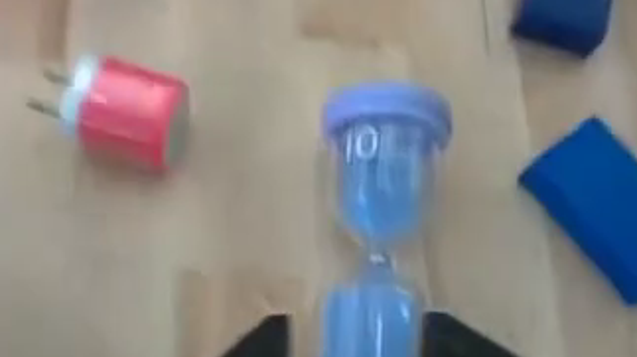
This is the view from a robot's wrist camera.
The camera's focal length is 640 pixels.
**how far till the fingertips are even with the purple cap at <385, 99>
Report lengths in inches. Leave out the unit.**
4.0

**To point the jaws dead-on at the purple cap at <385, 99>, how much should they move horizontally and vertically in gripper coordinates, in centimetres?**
1.5 to the right, 2.5 up

